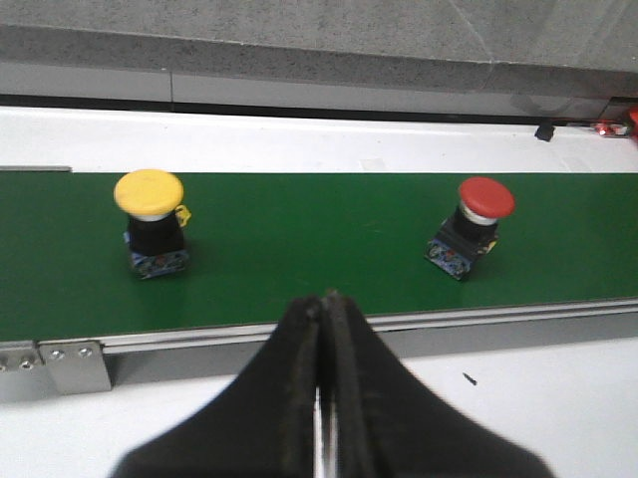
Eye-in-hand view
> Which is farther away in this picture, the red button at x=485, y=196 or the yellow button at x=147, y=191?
red button
